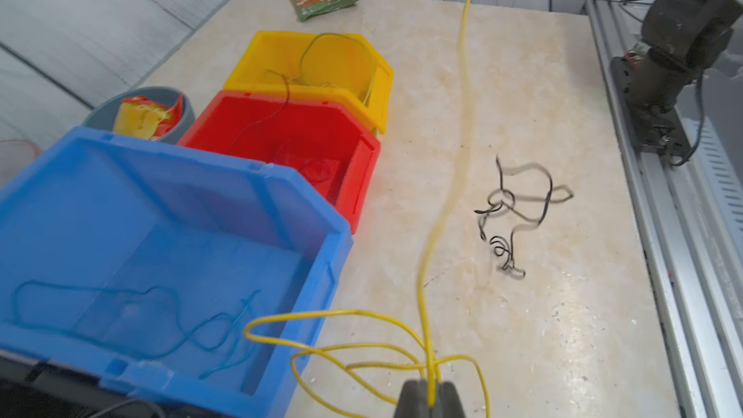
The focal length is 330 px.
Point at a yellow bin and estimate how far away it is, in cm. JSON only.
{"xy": [330, 66], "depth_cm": 45.1}
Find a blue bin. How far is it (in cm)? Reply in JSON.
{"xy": [136, 236], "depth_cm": 32.9}
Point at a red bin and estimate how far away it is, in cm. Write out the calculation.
Location: (306, 136)
Edges: (212, 100), (369, 179)
Size in pixels = √((369 - 212)² + (179 - 100)²) = 176 px
Real size ≈ 18.4 cm
Distance from the camera = focal length × real size / size in pixels = 330 × 18.4 / 176 = 34.5 cm
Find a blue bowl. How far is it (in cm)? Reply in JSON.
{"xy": [162, 94], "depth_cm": 41.6}
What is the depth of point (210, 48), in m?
0.54
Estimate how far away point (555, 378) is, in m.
0.28
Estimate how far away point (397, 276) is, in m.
0.32
